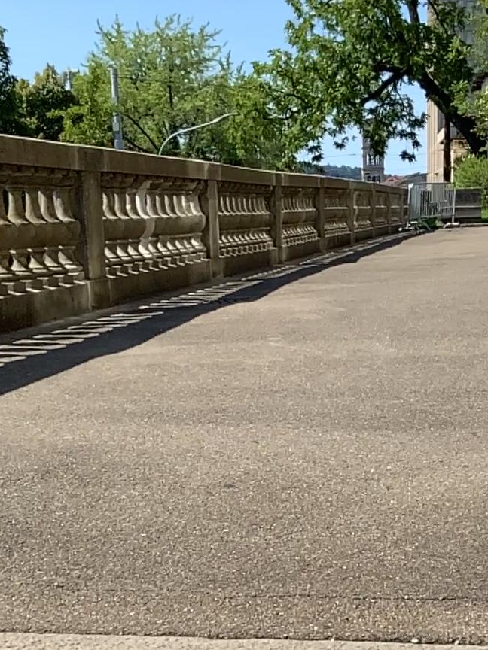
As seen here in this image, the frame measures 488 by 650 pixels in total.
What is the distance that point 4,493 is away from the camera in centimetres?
290

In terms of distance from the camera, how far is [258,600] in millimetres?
1986

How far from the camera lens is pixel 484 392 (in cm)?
408

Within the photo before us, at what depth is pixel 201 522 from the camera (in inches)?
101

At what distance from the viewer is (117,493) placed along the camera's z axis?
9.37 feet

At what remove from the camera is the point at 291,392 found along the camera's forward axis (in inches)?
170

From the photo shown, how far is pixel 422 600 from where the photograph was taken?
6.41 ft

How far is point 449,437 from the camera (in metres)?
3.38
